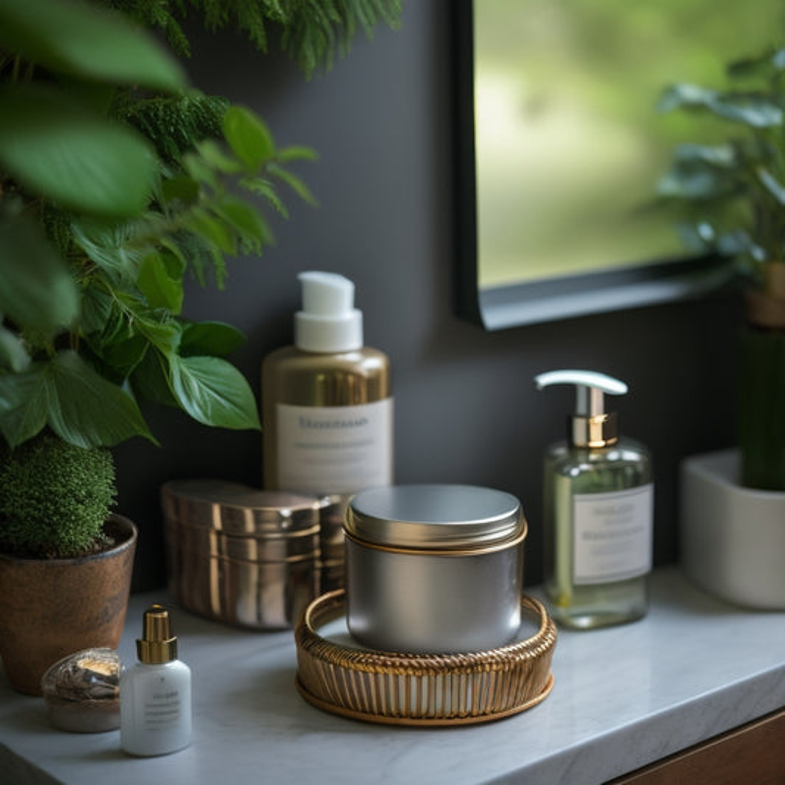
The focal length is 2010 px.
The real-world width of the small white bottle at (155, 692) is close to 3.8 cm.
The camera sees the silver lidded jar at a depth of 112.9 cm.
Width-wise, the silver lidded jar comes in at 9.9 cm.
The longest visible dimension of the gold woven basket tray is 14.2 cm.
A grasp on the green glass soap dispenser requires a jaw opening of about 7.0 cm.
